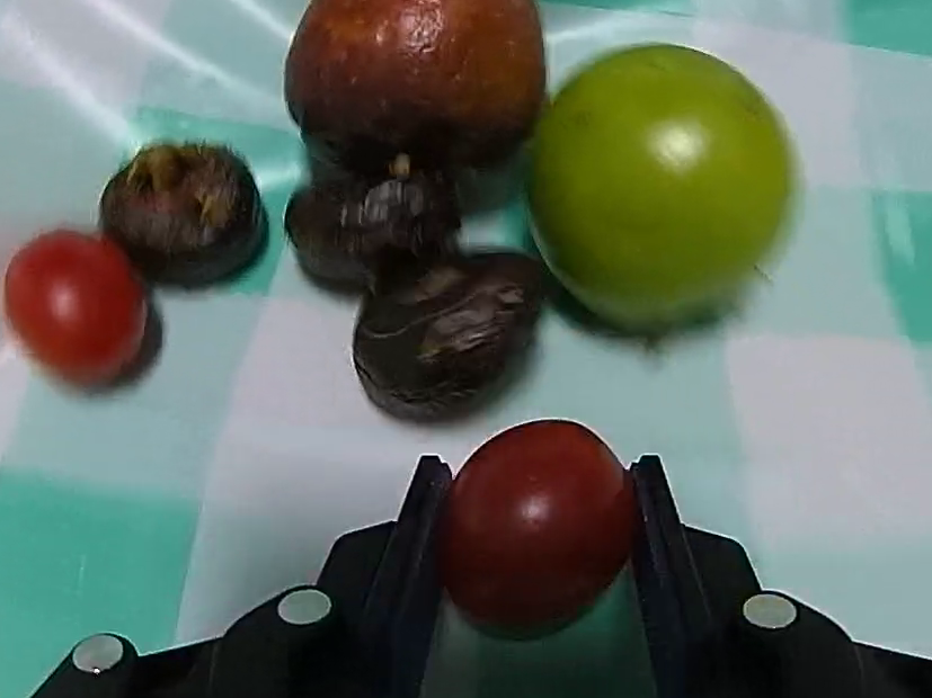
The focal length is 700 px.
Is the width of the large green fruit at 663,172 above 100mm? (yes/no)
no
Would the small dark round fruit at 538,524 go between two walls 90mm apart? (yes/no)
yes
